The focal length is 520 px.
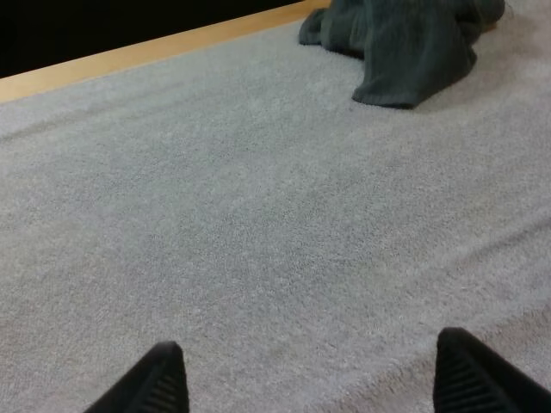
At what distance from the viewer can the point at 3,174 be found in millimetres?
395

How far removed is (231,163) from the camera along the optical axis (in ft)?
1.311

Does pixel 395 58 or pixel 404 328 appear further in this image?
pixel 395 58

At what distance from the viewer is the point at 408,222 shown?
0.354m

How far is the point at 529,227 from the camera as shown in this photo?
1.147 feet

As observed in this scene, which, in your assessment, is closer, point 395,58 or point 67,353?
point 67,353

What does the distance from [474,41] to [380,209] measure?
0.814 feet

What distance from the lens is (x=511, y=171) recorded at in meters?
0.387

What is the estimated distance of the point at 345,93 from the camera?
1.513 ft

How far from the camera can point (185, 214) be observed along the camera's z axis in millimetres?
363

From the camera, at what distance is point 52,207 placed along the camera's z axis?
370 mm

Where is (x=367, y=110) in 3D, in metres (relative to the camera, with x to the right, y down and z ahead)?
(0.068, -0.089, 0.443)

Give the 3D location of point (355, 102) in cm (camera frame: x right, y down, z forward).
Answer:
(5.9, -9.7, 45.0)

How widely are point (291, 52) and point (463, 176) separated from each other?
21.9 centimetres

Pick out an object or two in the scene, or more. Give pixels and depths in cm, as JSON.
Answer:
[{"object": "towel", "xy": [405, 44], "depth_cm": 45.0}]

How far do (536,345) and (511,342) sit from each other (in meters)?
0.013

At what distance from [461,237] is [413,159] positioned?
0.262 ft

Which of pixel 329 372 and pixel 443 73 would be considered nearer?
pixel 329 372
